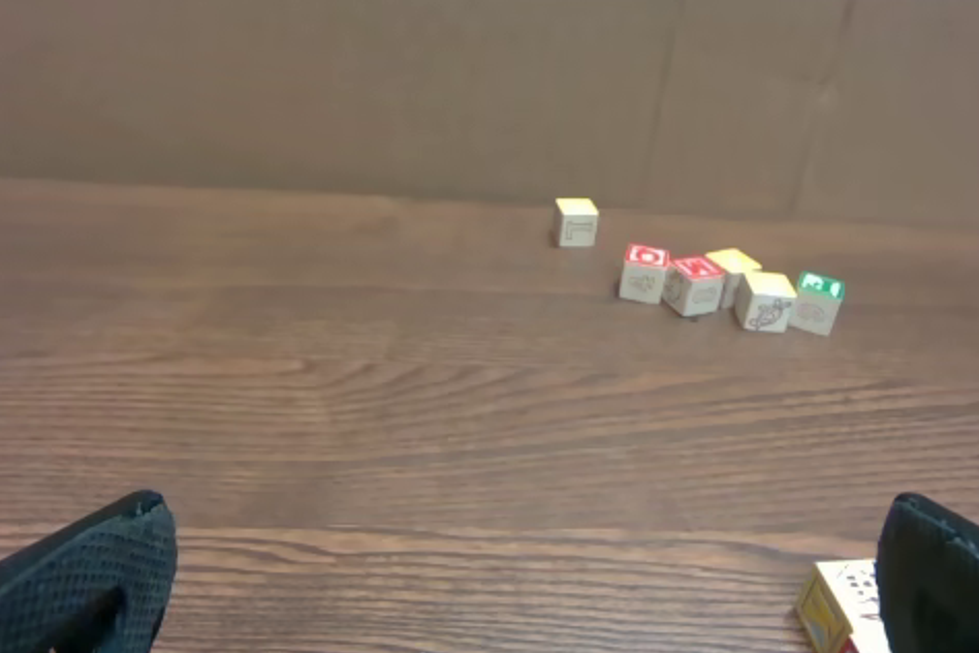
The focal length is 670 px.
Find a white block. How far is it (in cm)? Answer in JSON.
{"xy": [765, 298], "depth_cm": 44.6}
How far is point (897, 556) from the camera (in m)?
0.084
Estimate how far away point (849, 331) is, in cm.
46.6
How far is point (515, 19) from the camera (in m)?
0.547
